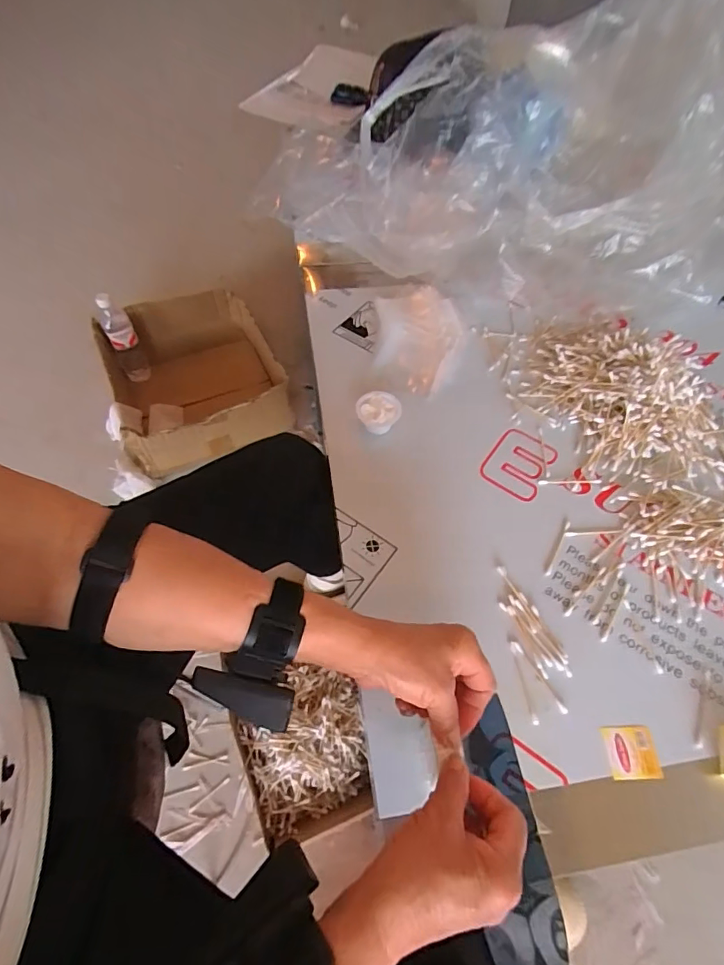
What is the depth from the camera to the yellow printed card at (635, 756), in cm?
41.3
